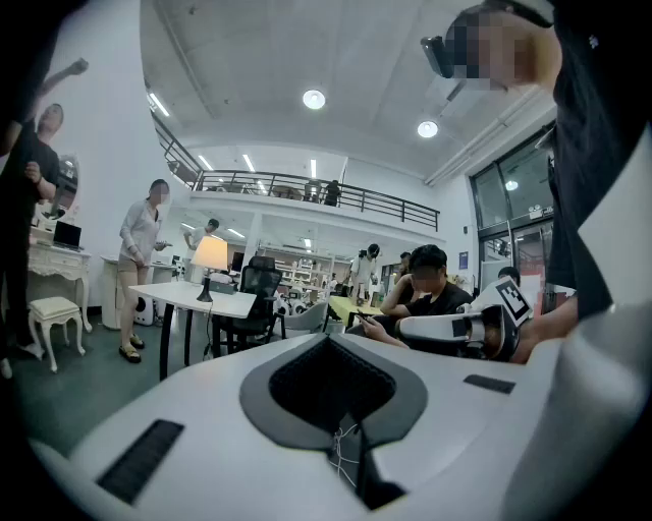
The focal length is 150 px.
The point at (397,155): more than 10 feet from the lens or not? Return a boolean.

true

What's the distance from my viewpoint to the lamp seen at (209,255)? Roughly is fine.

around 2 feet

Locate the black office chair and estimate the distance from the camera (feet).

(263,280), 6 feet

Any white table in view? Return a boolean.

true

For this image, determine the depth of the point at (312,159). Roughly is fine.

around 15 feet

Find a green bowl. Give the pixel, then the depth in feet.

I can't find the green bowl in this picture.

